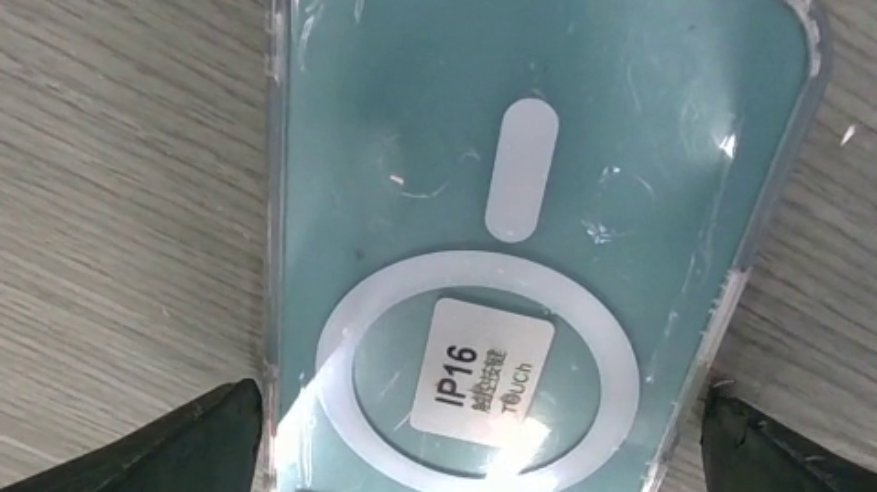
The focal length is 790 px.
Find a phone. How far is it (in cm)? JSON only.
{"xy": [548, 63], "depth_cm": 10.7}
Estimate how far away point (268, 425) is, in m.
0.155
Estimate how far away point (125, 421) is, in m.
0.165
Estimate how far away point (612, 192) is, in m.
0.117
